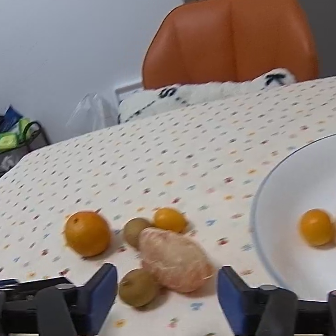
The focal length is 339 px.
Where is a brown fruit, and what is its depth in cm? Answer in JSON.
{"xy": [139, 287], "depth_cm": 22.2}
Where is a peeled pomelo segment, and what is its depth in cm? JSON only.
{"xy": [175, 259], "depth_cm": 22.6}
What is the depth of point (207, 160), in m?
0.38
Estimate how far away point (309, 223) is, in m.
0.21
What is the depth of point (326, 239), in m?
0.21
